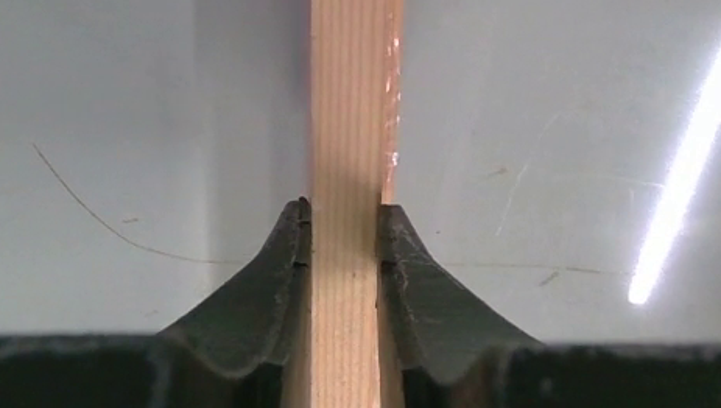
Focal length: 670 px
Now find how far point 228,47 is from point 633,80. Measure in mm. approximately 100 millimetres
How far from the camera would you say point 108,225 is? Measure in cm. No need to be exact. approximately 17 centimetres
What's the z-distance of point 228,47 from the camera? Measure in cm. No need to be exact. approximately 15 centimetres
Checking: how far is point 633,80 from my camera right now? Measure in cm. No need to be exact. approximately 17 centimetres
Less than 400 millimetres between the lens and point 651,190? yes
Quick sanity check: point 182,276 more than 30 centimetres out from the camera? no
